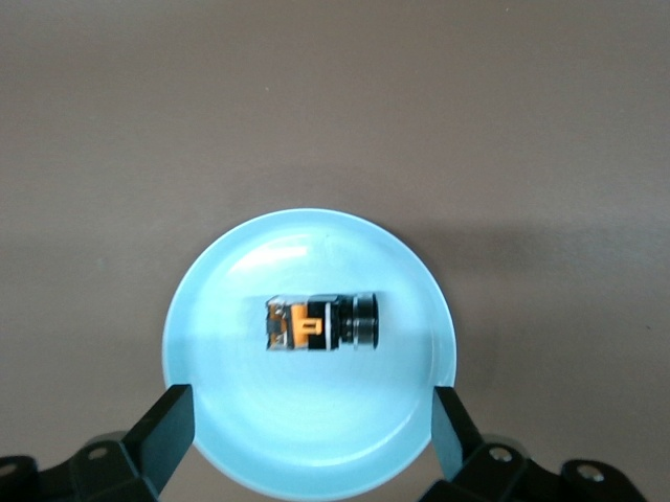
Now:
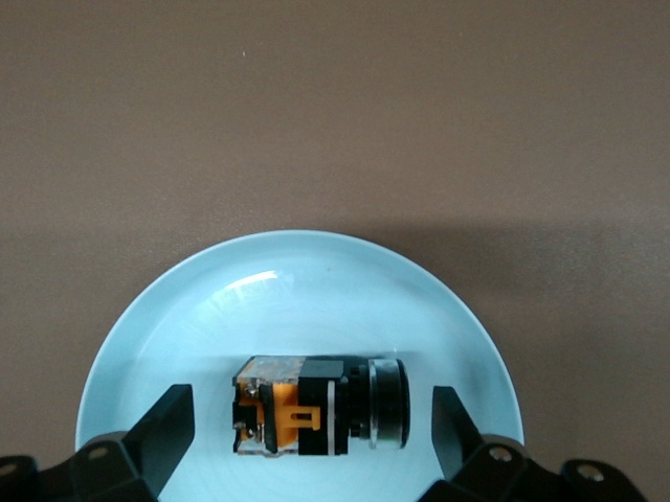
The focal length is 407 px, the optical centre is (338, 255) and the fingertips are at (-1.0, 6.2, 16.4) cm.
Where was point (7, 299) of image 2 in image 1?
[109, 260]
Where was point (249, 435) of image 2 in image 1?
[276, 339]
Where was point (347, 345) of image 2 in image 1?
[341, 287]
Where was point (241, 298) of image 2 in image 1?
[269, 256]
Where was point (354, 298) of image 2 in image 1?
[345, 255]
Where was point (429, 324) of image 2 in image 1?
[396, 273]
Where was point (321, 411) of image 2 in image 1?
[322, 321]
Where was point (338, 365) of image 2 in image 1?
[334, 297]
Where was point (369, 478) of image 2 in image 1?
[352, 366]
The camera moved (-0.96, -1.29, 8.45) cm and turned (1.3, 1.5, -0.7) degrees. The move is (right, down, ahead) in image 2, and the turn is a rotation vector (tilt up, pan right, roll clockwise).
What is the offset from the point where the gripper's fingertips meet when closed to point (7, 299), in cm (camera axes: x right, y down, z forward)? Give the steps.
In image 1: (109, 260)
Lens distortion: small
Without the rotation = (109, 260) rotated by (-1.3, -1.5, 0.7) degrees = (95, 266)
Disparity in x = 95 − 7 = 88 px
Pixels from centre = 95 − 338 = -243 px
Depth = (focal length × move right − pixels from centre × move ahead) / disparity = (407 × (-0.96) − (-243) × 8.45) / 88 = (-390.72 − (-2053.35)) / 88 = 1662.63 / 88 = 18.9 cm
Right of the camera = (x − centre x) × depth / focal length = (7 − 338) × 18.9 / 407 = -15.4 cm
Down from the camera = (y − centre y) × depth / focal length = (299 − 255) × 18.9 / 407 = 2.0 cm
Offset = (right, down, depth) − fingertips = (-15.4, 2.0, 18.9) − (-1.0, 6.2, 16.4) = (-14.4, -4.2, 2.5) cm
Would closing now pinch that exact spot? no
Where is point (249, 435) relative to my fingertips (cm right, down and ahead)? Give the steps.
In image 1: (276, 339)
Lens distortion: small
Without the rotation = (276, 339) rotated by (-1.3, -1.5, 0.7) degrees = (264, 348)
Disparity in y = 348 − 435 = -87 px
Pixels from centre = 348 − 255 = 93 px
Depth = (focal length × move down − pixels from centre × move ahead) / disparity = (407 × (-1.29) − 93 × 8.45) / (-87) = (-525.03 − 785.85) / (-87) = -1310.88 / (-87) = 15.1 cm
Right of the camera = (x − centre x) × depth / focal length = (249 − 338) × 15.1 / 407 = -3.3 cm
Down from the camera = (y − centre y) × depth / focal length = (435 − 255) × 15.1 / 407 = 6.7 cm
Offset = (right, down, depth) − fingertips = (-3.3, 6.7, 15.1) − (-1.0, 6.2, 16.4) = (-2.3, 0.5, -1.3) cm
Would closing now pinch that exact spot? maybe
